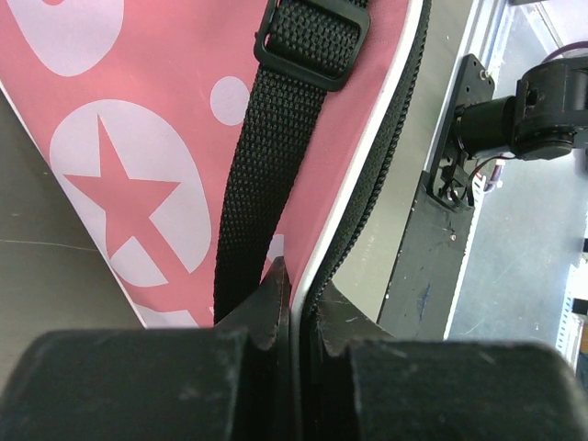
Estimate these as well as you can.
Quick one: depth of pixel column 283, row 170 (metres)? 0.097 metres
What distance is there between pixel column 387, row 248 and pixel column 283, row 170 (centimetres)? 30.6 centimetres
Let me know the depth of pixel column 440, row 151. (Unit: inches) 16.7 inches
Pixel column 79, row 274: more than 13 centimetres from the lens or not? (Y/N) Y
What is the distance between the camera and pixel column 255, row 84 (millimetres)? 88 millimetres
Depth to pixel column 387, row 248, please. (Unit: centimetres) 38.3 centimetres
